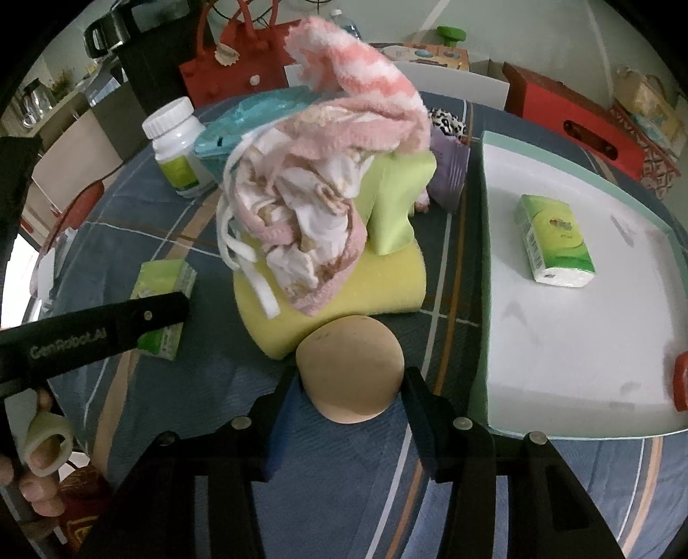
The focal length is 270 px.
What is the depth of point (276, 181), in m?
0.09
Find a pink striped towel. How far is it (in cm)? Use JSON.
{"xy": [357, 82], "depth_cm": 8.9}
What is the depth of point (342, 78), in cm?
8.8
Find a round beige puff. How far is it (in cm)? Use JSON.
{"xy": [351, 370], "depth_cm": 11.4}
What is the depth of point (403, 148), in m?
0.10
